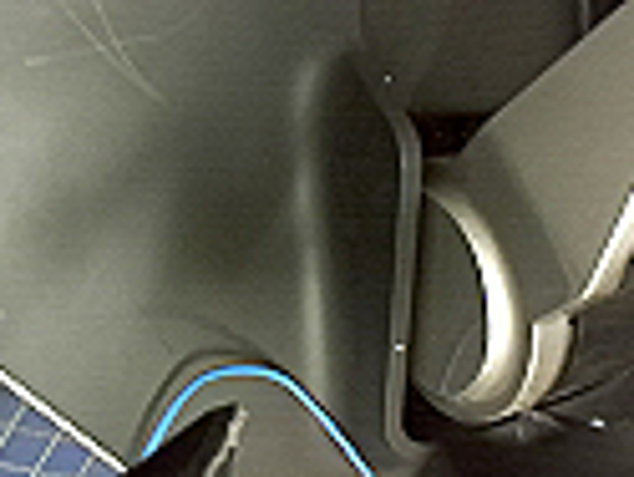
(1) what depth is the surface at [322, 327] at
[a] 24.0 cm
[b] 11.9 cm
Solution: a
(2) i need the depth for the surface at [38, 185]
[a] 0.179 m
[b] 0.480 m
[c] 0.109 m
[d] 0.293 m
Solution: a
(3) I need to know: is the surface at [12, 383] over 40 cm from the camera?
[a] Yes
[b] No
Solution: b
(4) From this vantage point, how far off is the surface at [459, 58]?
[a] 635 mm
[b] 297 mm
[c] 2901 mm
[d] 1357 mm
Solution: b
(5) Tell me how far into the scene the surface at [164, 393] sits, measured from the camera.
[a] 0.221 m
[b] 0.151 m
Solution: a
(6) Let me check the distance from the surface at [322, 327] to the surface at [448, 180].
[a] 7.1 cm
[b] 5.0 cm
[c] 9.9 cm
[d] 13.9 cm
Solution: c
